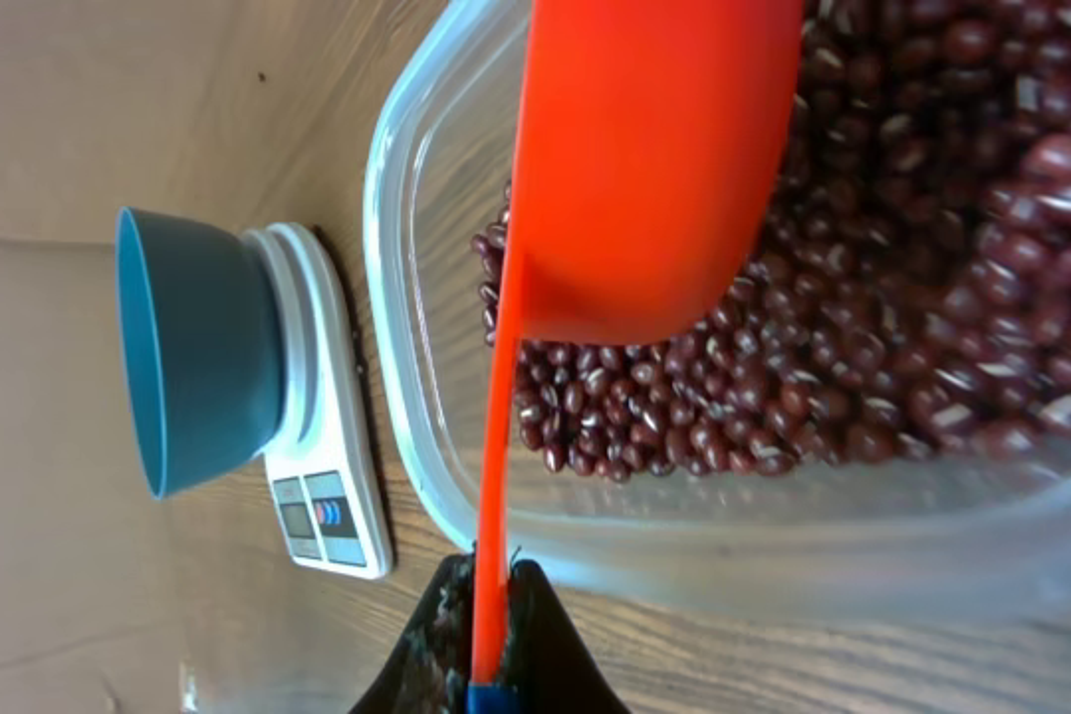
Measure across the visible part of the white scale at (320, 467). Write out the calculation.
Physical span ≈ 21.0 cm
Edges: (275, 224), (340, 571)
Apparent span = √((340 - 275)² + (571 - 224)²) = 353 px
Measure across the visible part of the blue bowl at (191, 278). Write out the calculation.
Physical span ≈ 13.6 cm
Edges: (186, 221), (218, 475)
Apparent span = √((218 - 186)² + (475 - 221)²) = 256 px
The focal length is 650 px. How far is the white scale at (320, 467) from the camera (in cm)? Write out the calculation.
Depth = focal length × physical span / apparent span = 650 × 21.0 / 353 = 38.7 cm
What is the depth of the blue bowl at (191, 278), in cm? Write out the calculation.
Depth = focal length × physical span / apparent span = 650 × 13.6 / 256 = 34.5 cm
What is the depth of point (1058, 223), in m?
0.086
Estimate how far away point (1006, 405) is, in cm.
9.2
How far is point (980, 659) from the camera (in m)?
0.130
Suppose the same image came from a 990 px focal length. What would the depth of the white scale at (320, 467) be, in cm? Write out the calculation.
Depth = focal length × physical span / apparent span = 990 × 21.0 / 353 = 58.9 cm
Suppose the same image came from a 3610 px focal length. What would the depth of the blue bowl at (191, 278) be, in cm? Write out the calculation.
Depth = focal length × physical span / apparent span = 3610 × 13.6 / 256 = 191.8 cm
